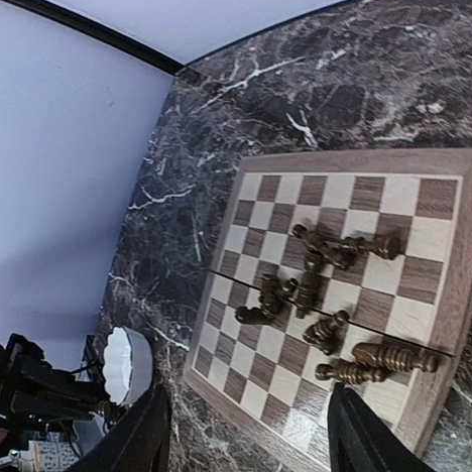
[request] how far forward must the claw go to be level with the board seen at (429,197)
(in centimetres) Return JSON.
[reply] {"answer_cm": 15.5}
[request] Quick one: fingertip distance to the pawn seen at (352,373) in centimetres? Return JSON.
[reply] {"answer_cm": 15.7}
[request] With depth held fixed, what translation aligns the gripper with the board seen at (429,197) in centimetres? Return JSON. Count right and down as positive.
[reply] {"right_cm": 13.2, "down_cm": -1.1}
